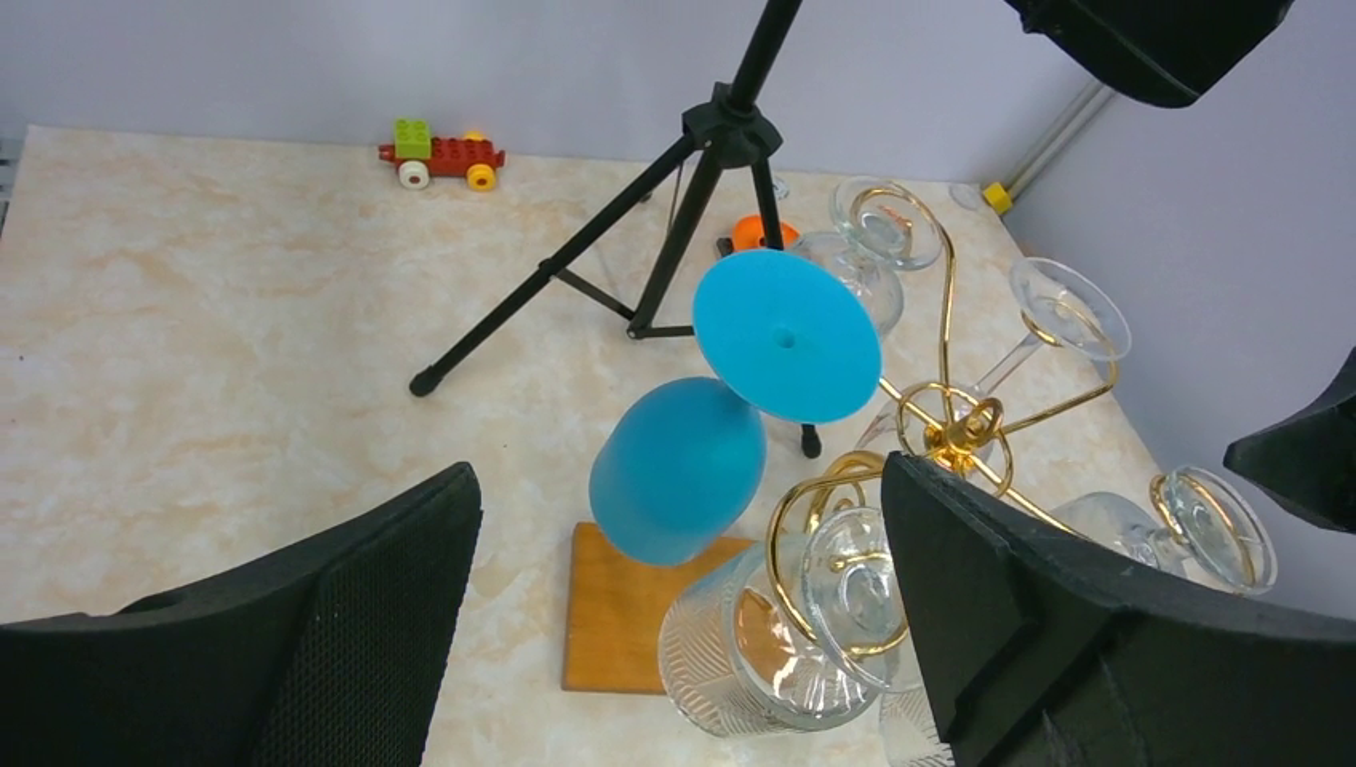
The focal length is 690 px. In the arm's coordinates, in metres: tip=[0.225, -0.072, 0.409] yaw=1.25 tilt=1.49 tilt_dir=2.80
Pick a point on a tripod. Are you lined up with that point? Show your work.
Tripod: at (731, 135)
Spot straight below the gripper: (510, 743)
Error right in the image ≈ 0.064 m
Error up in the image ≈ 0.315 m
Image right, in the arm's axes = (cos(yaw), sin(yaw)) = (cos(1.25), sin(1.25)) = (0.315, 0.949)
Image up, in the arm's axes = (-sin(yaw), cos(yaw)) = (-0.949, 0.315)
Move = error right * image right + error up * image up = 0.064 * (0.315, 0.949) + 0.315 * (-0.949, 0.315) = (-0.279, 0.160) m
New position = tip + move = (0.225, -0.072) + (-0.279, 0.160) = (-0.054, 0.088) m
Distance to move = sqrt((-0.279)^2 + 0.160^2) = 0.322 m
Lined up (within 0.02 m)? 0.322 >= 0.02, so no
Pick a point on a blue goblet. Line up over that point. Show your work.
Blue goblet: at (789, 344)
Spot straight below the gripper: (510, 743)
Error right in the image ≈ 0.055 m
Error up in the image ≈ 0.089 m
Image right, in the arm's axes = (cos(yaw), sin(yaw)) = (cos(1.25), sin(1.25)) = (0.315, 0.949)
Image up, in the arm's axes = (-sin(yaw), cos(yaw)) = (-0.949, 0.315)
Move = error right * image right + error up * image up = 0.055 * (0.315, 0.949) + 0.089 * (-0.949, 0.315) = (-0.067, 0.080) m
New position = tip + move = (0.225, -0.072) + (-0.067, 0.080) = (0.158, 0.008) m
Distance to move = sqrt((-0.067)^2 + 0.080^2) = 0.104 m
Already lined up (within 0.02 m)? 0.104 >= 0.02, so no
